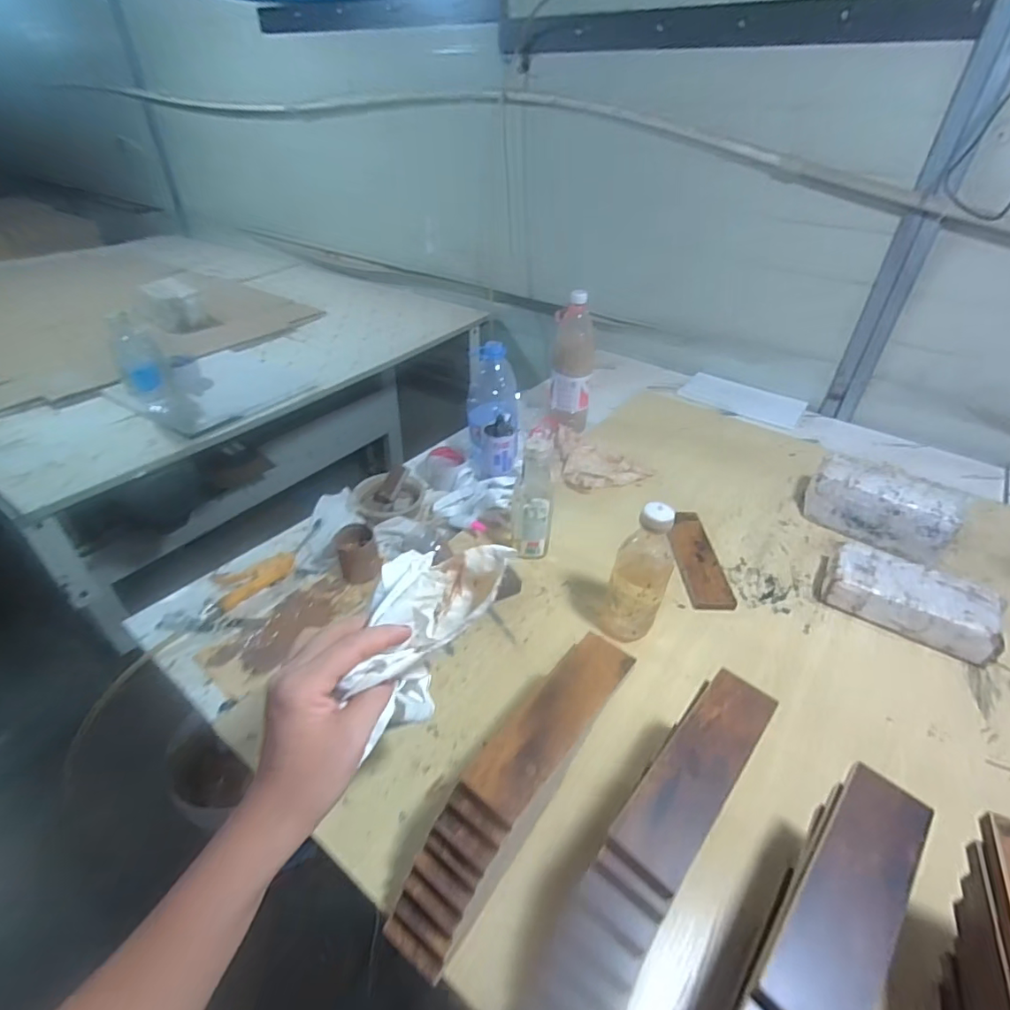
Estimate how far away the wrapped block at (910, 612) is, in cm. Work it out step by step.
Edge pixels: (824, 567), (1004, 639)
Actual size ≈ 28.4 cm
Apparent size = √((1004 - 824)² + (639 - 567)²) = 194 px
Focal length ≈ 530 px
Distance from the camera = focal length × actual size / apparent size = 530 × 28.4 / 194 = 77.6 cm
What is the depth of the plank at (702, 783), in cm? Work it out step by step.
Edge pixels: (750, 683), (636, 871)
Actual size ≈ 19.3 cm
Apparent size = √((750 - 636)² + (871 - 683)²) = 220 px
Distance from the camera = focal length × actual size / apparent size = 530 × 19.3 / 220 = 46.5 cm
